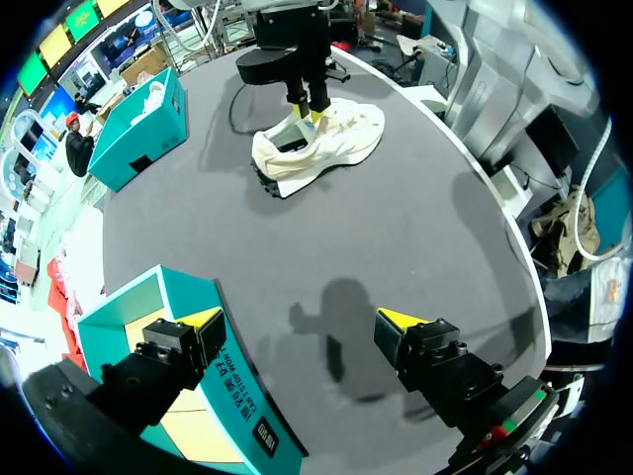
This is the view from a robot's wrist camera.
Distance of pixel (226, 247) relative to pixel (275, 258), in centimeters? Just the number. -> 9.2
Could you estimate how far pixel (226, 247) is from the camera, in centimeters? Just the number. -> 35.0
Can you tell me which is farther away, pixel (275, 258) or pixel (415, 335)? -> pixel (275, 258)
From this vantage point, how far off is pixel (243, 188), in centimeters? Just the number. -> 38.6
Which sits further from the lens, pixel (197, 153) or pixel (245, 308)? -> pixel (197, 153)
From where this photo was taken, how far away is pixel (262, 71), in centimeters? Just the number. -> 15.7
